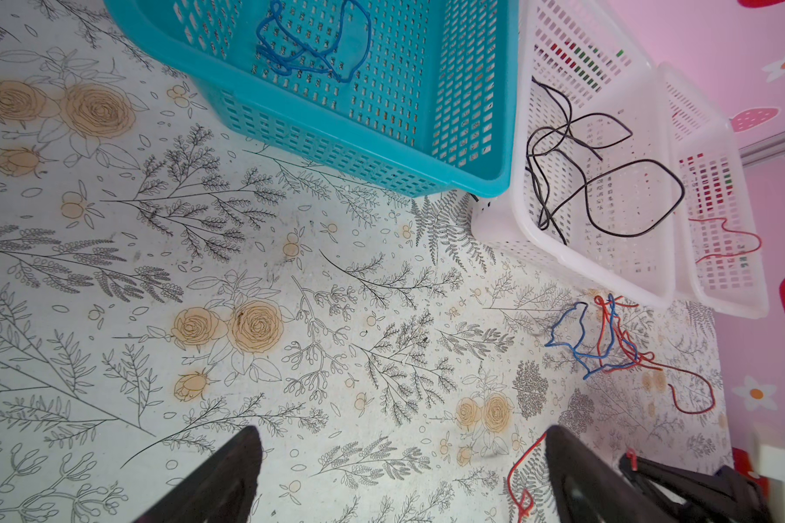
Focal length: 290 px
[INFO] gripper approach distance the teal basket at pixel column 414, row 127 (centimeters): 30.8
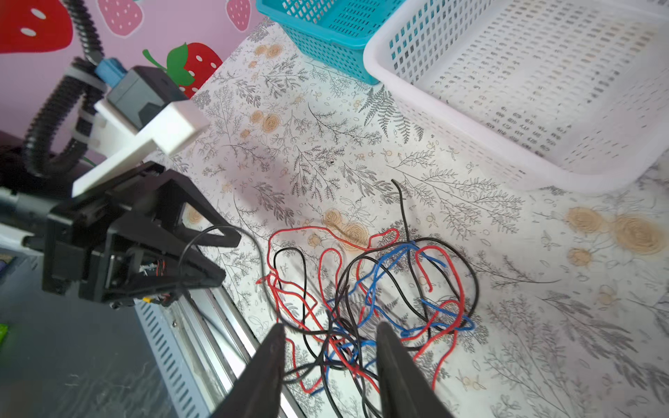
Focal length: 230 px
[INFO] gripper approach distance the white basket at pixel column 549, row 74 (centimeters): 27.6
